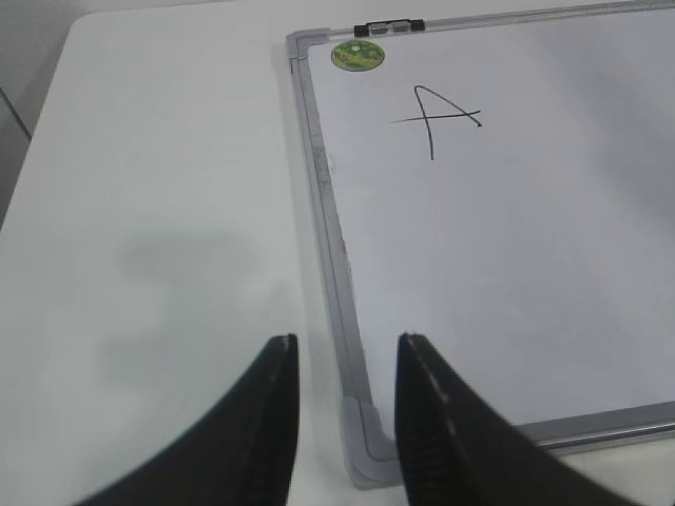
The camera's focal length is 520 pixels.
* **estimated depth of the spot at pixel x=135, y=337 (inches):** 14
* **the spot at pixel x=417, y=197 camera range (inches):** 16
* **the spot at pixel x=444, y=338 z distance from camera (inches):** 14
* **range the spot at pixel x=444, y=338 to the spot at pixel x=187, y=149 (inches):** 11
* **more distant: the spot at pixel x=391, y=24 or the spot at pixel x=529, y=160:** spot at pixel x=391, y=24
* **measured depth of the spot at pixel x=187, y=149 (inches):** 18
